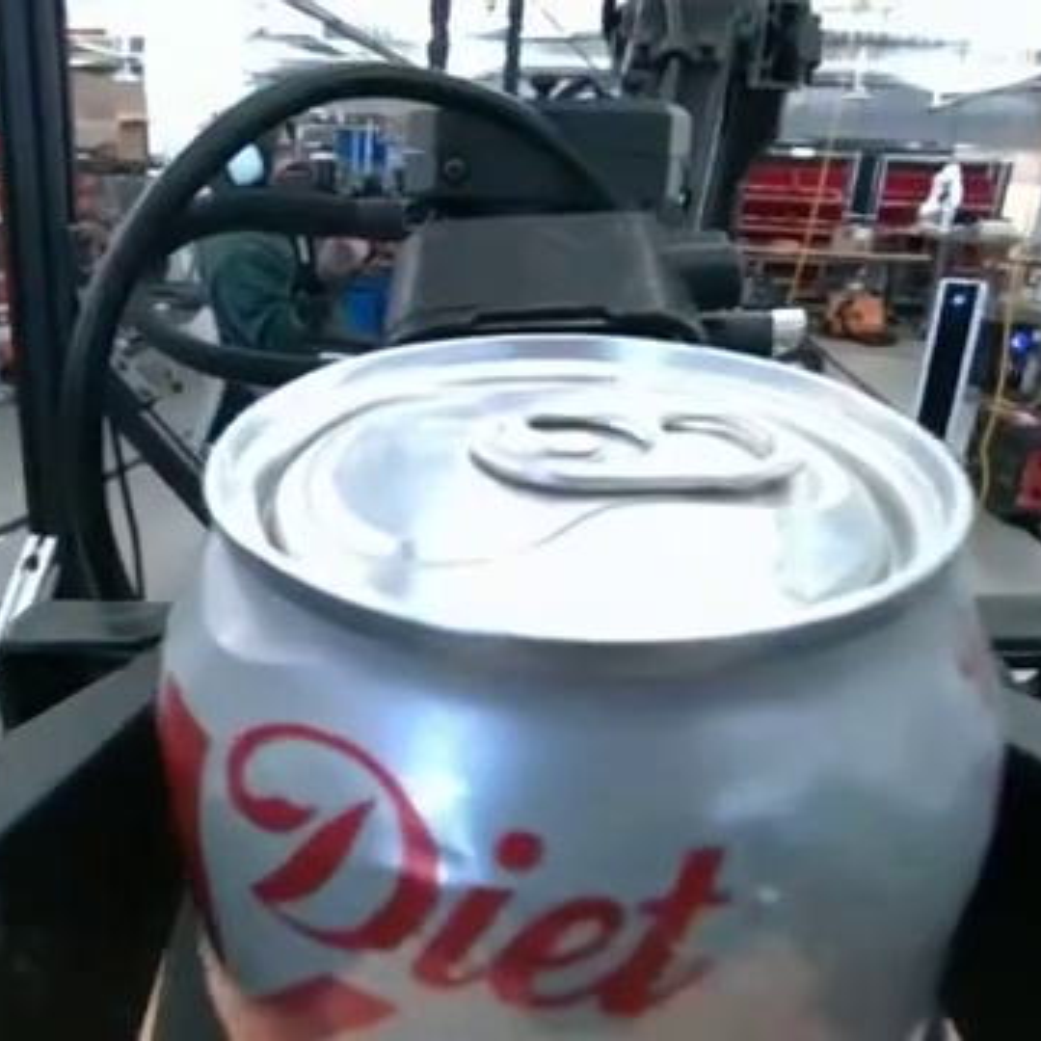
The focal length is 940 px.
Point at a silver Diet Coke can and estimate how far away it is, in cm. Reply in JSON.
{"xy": [582, 747], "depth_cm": 5.9}
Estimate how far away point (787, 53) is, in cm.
36.0
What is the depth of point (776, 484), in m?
0.07
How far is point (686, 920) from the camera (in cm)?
6.0
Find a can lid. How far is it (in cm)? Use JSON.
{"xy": [588, 490], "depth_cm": 7.2}
